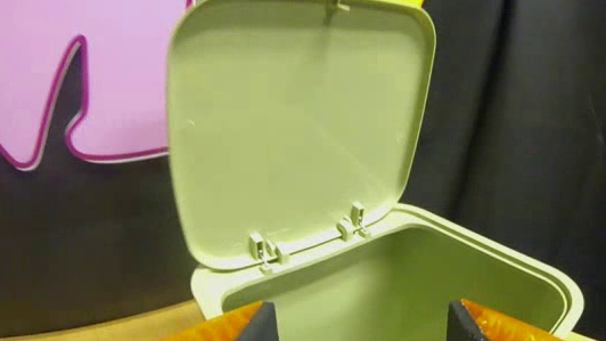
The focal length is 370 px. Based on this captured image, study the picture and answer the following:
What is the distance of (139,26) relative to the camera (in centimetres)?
28.5

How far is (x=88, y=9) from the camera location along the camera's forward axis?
249 millimetres

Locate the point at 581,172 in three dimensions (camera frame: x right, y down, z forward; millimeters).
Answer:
(605, 16, 632)

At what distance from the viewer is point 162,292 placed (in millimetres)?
467

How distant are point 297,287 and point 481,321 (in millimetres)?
180

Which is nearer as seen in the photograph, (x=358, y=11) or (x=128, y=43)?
(x=358, y=11)

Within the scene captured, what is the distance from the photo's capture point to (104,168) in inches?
13.10

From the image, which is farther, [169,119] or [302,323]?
[302,323]

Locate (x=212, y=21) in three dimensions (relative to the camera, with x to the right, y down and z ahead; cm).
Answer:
(-4.9, -8.5, 16.9)

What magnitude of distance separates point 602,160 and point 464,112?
1.120 feet

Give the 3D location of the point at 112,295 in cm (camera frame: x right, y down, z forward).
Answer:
(-26.1, 19.1, 41.7)

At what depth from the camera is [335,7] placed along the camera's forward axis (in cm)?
20.2

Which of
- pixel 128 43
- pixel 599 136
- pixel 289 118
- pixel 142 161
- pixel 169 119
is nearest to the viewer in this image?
pixel 169 119

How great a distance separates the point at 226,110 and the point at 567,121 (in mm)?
761

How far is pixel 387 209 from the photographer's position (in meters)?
0.301

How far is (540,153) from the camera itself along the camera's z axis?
2.292 feet

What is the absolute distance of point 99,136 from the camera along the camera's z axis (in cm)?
31.2

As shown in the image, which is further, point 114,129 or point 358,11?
point 114,129

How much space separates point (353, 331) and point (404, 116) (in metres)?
0.264

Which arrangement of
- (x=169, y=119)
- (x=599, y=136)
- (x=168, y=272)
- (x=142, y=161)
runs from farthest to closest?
(x=599, y=136) > (x=168, y=272) > (x=142, y=161) > (x=169, y=119)

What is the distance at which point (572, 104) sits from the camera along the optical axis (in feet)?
2.037

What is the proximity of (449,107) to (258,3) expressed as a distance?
1.885ft

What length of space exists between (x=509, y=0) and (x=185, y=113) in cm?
82.5
